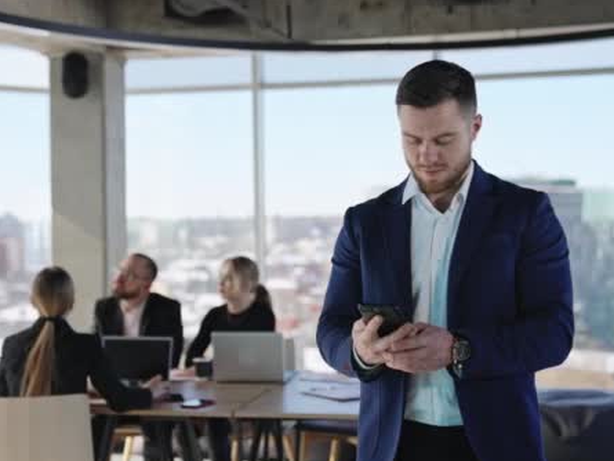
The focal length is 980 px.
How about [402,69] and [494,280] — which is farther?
[402,69]

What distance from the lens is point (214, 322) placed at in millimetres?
6748

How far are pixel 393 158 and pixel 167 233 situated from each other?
101 inches

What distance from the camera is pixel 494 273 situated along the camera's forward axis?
5.99ft

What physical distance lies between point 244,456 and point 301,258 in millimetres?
3409

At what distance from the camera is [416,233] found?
1.93 m

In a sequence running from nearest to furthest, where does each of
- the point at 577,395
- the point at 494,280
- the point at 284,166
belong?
the point at 494,280 < the point at 577,395 < the point at 284,166

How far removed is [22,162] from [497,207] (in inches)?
384

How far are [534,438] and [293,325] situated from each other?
8.58m

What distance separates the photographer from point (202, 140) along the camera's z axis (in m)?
10.4

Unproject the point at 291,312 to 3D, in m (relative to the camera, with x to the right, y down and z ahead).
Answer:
(-0.16, 0.87, 10.41)

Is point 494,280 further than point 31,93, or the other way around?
point 31,93

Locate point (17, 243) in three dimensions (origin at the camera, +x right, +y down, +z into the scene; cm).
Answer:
(-328, 15, 1100)

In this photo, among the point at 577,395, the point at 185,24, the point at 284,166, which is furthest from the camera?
the point at 284,166

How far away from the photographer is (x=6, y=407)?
4153 millimetres

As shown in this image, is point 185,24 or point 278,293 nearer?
point 185,24

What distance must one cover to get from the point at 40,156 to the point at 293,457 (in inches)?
243

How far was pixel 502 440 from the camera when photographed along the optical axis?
1825 mm

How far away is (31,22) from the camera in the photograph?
616 centimetres

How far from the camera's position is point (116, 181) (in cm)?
944

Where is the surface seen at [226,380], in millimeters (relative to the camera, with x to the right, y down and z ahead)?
(-477, 891, 5810)

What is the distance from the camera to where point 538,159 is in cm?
961

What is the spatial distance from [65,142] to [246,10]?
2454mm
